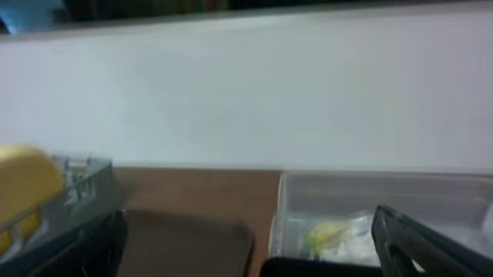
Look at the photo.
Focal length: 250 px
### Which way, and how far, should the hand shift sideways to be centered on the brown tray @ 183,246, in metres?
0.102 to the left

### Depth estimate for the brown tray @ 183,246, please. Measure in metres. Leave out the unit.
0.412

